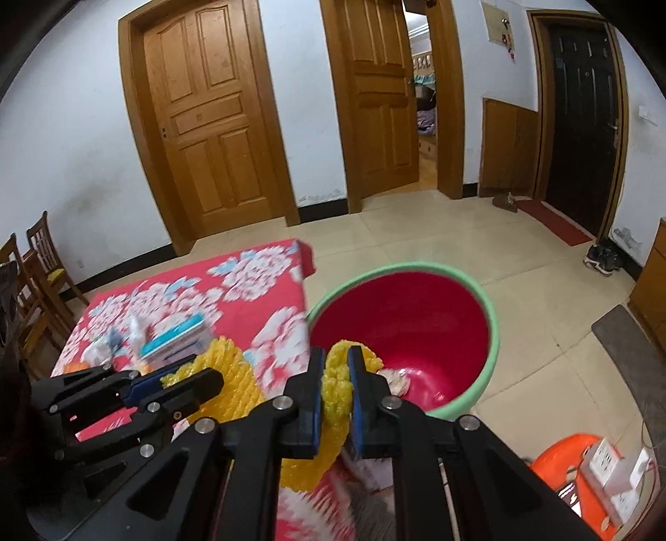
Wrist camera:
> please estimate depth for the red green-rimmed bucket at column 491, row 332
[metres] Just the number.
0.24
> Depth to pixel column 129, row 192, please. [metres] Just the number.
1.27
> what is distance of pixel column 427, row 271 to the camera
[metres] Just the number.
0.35
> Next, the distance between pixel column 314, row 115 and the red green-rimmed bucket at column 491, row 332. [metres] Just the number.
1.55
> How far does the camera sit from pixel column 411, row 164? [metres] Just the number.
2.05
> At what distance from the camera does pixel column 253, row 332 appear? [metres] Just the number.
0.29
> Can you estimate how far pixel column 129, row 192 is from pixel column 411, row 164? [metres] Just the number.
2.33
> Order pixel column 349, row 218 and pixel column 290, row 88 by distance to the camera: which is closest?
pixel column 290, row 88
